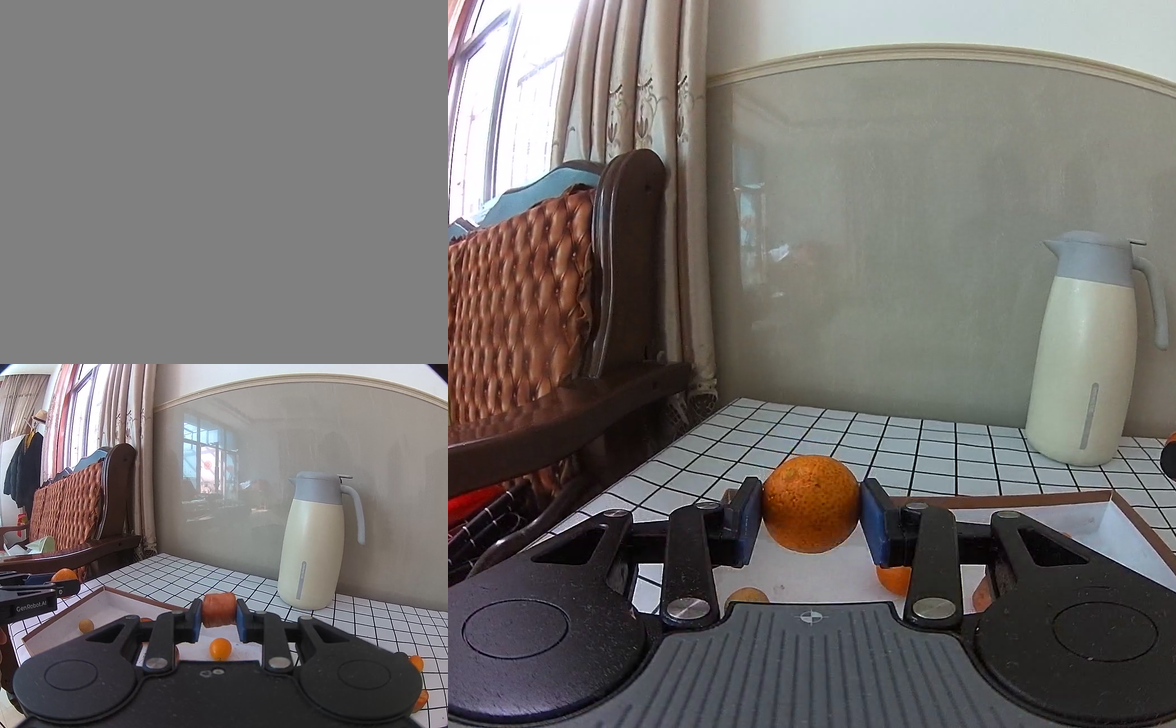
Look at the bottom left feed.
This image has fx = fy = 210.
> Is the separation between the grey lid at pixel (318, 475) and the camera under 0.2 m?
no
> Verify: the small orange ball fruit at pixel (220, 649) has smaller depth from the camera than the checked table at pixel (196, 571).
yes
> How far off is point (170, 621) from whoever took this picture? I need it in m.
0.08 m
